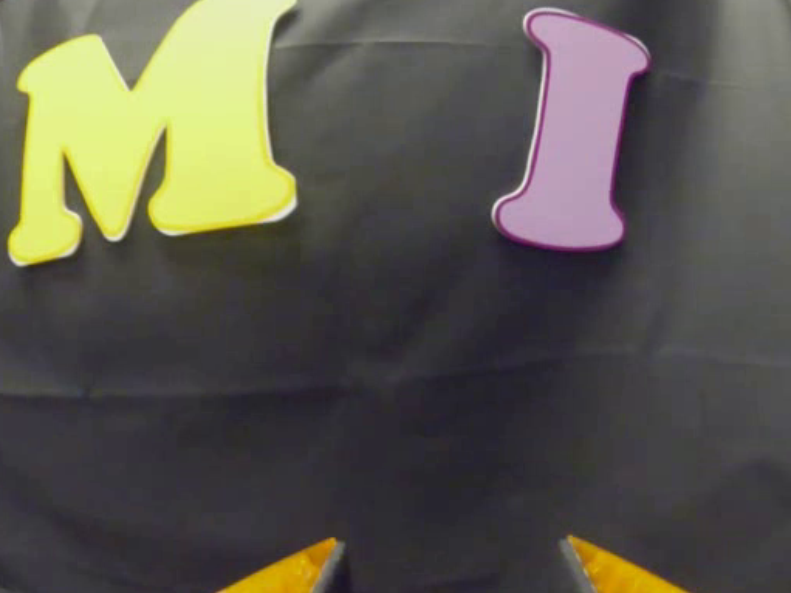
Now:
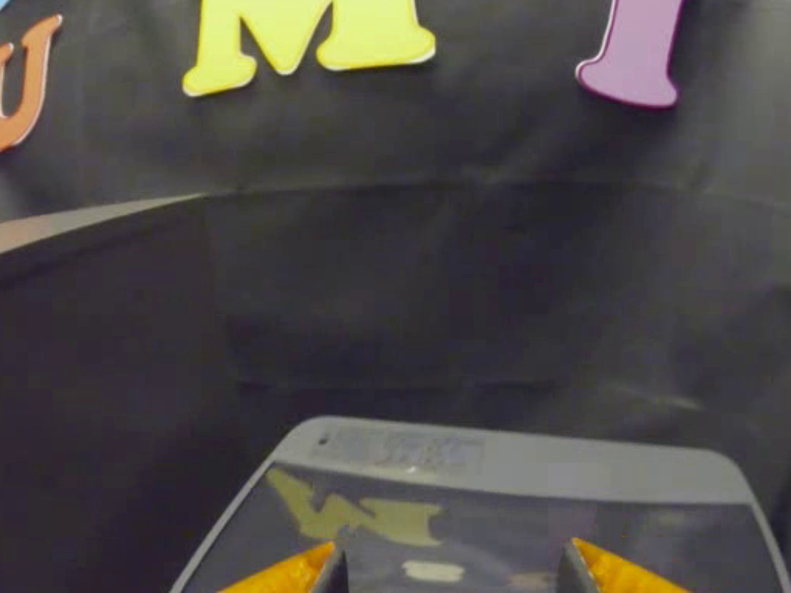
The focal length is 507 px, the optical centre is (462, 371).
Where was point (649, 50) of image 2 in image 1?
[587, 167]
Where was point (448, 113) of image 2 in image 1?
[327, 287]
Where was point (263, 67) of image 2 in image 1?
[90, 229]
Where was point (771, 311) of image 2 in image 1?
[748, 485]
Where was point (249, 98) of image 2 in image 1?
[80, 271]
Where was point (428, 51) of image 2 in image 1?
[287, 203]
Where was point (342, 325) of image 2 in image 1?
[235, 545]
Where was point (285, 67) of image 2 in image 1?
[113, 230]
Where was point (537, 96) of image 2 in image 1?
[443, 252]
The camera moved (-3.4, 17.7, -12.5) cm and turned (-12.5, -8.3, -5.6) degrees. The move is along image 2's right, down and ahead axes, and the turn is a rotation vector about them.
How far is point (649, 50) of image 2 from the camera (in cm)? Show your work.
Match in image 1: (587, 167)
Lens distortion: too large to triangulate
Depth by eye ≈ 51.4 cm
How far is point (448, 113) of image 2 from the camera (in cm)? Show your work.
Match in image 1: (327, 287)
Lens distortion: too large to triangulate
Depth by eye ≈ 58.1 cm
